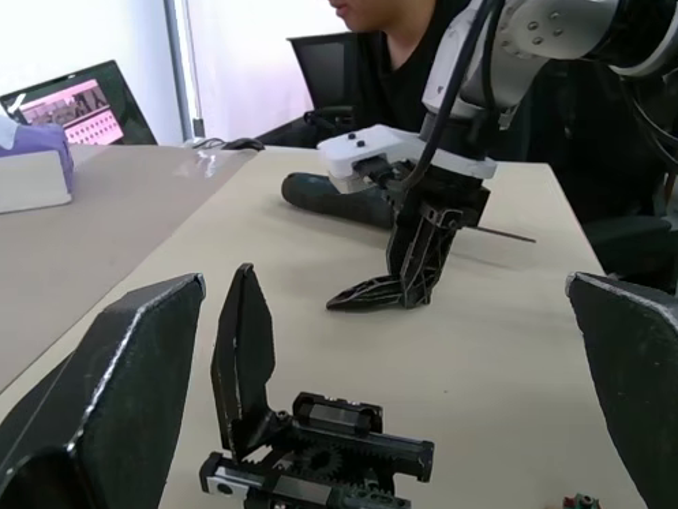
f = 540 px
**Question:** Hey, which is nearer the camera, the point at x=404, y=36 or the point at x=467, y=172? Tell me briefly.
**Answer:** The point at x=467, y=172 is in front.

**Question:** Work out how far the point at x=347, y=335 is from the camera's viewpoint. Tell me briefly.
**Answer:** It's roughly 37.6 centimetres from the lens.

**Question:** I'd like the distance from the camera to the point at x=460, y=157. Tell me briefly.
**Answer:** That's 35.6 centimetres.

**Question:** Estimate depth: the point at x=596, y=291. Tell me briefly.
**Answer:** The camera is 9.2 centimetres from the point at x=596, y=291.

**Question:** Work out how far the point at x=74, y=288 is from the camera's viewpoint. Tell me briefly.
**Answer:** About 44.6 centimetres.

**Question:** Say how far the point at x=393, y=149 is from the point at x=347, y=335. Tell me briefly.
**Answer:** About 12.9 centimetres, straight-line.

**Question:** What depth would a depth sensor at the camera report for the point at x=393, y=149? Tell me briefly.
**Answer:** Approximately 35.7 centimetres.

